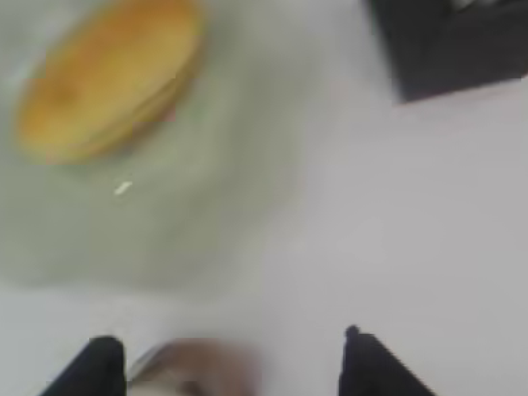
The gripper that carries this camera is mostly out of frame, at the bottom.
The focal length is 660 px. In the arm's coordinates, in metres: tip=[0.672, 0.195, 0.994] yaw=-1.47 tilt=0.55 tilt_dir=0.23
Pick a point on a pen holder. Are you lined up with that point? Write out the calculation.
Pen holder: pixel (444, 50)
Spot straight below the gripper: (261, 347)
Error right in the picture ≈ 0.085 m
Error up in the picture ≈ 0.134 m
Picture right, in the arm's axes = (cos(yaw), sin(yaw)) = (cos(-1.47), sin(-1.47)) = (0.101, -0.995)
Picture up, in the arm's axes = (-sin(yaw), cos(yaw)) = (0.995, 0.101)
Move = error right × picture right + error up × picture up = 0.085 × (0.101, -0.995) + 0.134 × (0.995, 0.101) = (0.142, -0.071) m
New position = tip + move = (0.672, 0.195) + (0.142, -0.071) = (0.814, 0.124) m
Length of the move = √(0.142² + (-0.071)²) = 0.159 m
Lined up (within 0.02 m)? 0.159 ≥ 0.02, so no
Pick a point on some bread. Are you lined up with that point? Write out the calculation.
Bread: pixel (120, 70)
Spot straight below the gripper: (261, 347)
Error right in the picture ≈ -0.060 m
Error up in the picture ≈ 0.122 m
Picture right, in the arm's axes = (cos(yaw), sin(yaw)) = (cos(-1.47), sin(-1.47)) = (0.101, -0.995)
Picture up, in the arm's axes = (-sin(yaw), cos(yaw)) = (0.995, 0.101)
Move = error right × picture right + error up × picture up = -0.060 × (0.101, -0.995) + 0.122 × (0.995, 0.101) = (0.115, 0.072) m
New position = tip + move = (0.672, 0.195) + (0.115, 0.072) = (0.787, 0.267) m
Length of the move = √(0.115² + 0.072²) = 0.136 m
Lined up (within 0.02 m)? 0.136 ≥ 0.02, so no
